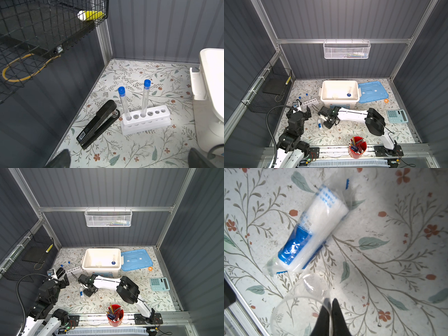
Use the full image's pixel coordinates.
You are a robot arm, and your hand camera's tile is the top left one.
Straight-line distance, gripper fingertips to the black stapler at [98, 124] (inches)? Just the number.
11.0

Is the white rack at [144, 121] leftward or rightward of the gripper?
right

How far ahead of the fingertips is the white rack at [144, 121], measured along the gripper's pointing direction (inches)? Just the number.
8.0

